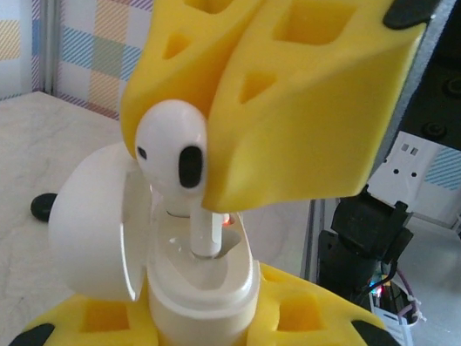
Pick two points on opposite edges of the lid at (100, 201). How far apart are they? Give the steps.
True size ≈ 2.8 cm
Endpoints: (92, 296), (106, 147)
Size in the image = √((106 − 92)² + (296 − 147)²) = 150 px
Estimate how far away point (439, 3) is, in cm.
4.7
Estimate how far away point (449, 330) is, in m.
0.453
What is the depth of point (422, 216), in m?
0.717
